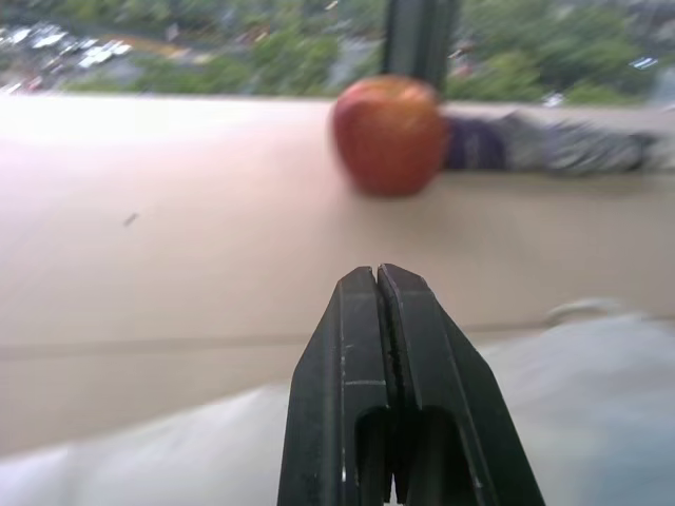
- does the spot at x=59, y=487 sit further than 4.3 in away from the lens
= Yes
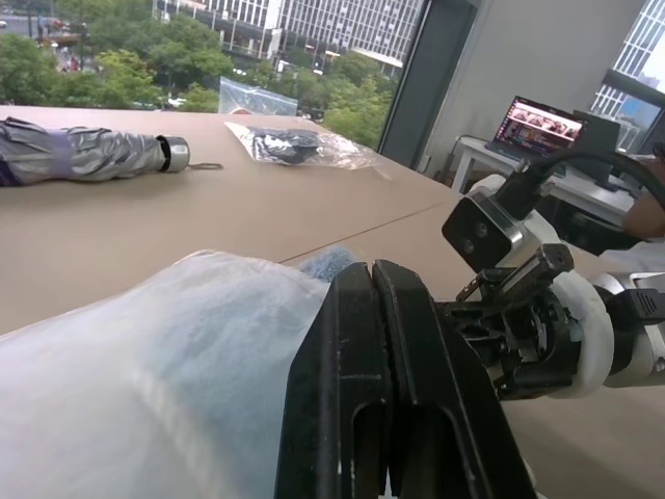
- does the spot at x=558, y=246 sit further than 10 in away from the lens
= No
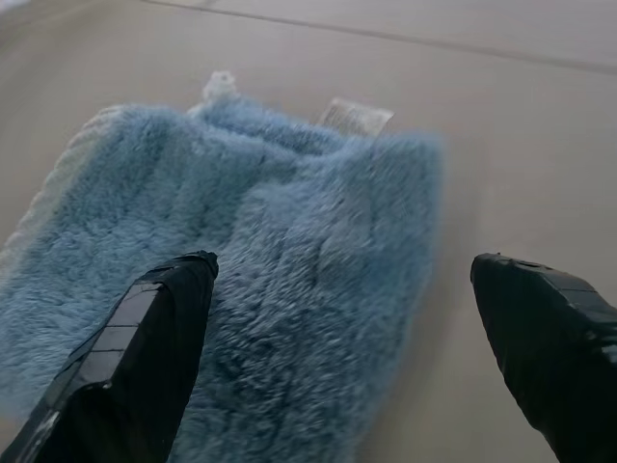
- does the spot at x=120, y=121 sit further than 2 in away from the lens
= Yes
